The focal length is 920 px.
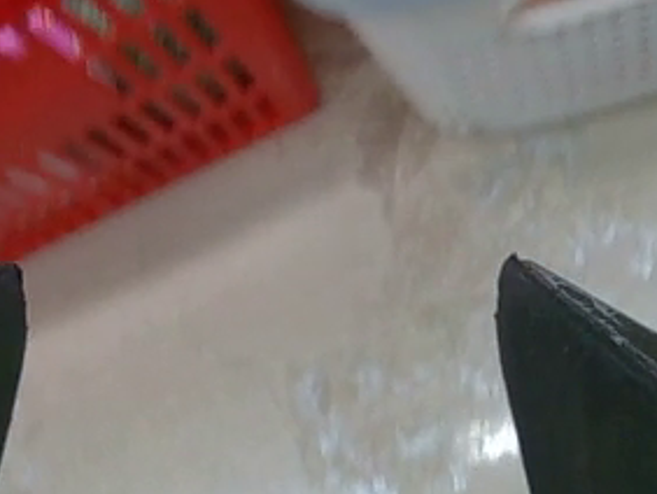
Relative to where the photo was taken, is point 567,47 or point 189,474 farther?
point 189,474

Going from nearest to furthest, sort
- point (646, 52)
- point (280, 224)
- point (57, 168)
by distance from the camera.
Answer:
point (646, 52)
point (57, 168)
point (280, 224)

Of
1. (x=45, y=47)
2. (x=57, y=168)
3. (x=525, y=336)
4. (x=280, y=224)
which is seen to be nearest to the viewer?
(x=525, y=336)

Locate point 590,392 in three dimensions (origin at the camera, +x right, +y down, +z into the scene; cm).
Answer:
(3.0, 1.7, 10.9)

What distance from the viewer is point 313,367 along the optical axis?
1.538ft

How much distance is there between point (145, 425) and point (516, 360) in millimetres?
380

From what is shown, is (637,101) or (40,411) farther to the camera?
(40,411)

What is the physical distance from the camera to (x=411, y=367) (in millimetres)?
453

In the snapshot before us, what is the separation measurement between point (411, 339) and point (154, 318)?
0.144 metres

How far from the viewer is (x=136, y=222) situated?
1.723ft

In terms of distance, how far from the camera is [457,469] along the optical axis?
0.434 meters

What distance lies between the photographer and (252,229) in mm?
499

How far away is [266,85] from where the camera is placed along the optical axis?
0.437 meters

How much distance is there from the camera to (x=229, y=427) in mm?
476

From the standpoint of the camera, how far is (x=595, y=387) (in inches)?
4.26

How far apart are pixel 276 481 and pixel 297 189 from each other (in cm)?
15.0

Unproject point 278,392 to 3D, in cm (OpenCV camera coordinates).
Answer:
(-2.6, 7.3, 47.2)

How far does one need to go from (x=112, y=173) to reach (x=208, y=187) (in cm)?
6.5

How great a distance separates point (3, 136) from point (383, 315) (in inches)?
7.93

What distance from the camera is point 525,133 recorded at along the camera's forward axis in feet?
1.517

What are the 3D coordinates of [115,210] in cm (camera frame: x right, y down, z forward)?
(-12.2, -2.1, 51.6)

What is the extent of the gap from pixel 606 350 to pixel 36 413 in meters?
0.462

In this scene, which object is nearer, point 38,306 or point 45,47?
point 45,47
